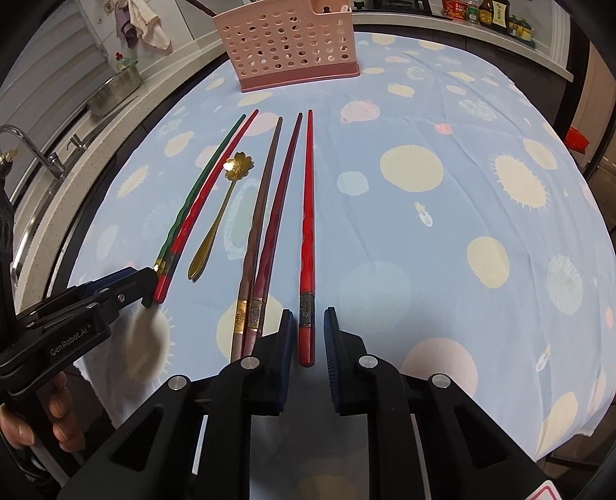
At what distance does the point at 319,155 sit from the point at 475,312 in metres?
0.16

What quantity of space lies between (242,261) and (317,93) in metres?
0.23

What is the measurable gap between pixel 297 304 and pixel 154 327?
4.32 inches

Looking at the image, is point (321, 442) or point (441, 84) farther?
point (441, 84)

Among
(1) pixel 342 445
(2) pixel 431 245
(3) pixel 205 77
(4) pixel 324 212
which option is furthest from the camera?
(3) pixel 205 77

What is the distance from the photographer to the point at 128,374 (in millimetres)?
128

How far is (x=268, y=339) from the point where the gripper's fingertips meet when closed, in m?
0.04

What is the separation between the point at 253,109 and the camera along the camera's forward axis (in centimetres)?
25.2

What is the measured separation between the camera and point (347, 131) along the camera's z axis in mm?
194

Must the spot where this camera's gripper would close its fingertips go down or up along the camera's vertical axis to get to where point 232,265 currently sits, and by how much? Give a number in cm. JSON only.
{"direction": "up", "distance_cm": 3.2}

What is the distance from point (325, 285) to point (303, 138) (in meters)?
0.14

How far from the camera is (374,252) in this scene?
0.14 m

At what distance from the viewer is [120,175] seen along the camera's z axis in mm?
277

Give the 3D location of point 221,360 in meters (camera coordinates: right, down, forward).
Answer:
(-0.052, 0.060, 0.125)

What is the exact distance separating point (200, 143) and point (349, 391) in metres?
0.29

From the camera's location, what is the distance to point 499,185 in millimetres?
140

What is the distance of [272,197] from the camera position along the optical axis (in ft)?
0.56

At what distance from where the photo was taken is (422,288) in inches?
4.79

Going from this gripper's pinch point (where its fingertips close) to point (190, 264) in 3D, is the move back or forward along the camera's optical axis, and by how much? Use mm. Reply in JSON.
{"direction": "forward", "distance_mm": 31}

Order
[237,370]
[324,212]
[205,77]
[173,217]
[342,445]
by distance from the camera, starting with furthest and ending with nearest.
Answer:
[205,77] > [173,217] > [324,212] > [342,445] > [237,370]

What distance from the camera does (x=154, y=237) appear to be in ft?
0.60

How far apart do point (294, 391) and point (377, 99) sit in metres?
0.28

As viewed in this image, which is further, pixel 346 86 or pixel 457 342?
pixel 346 86

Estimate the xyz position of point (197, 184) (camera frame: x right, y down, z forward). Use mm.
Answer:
(-105, -69, 199)

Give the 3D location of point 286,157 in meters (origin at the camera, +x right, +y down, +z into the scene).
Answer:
(-0.020, -0.087, 0.191)

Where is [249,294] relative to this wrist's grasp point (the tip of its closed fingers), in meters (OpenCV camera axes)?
(-0.037, -0.015, 0.010)
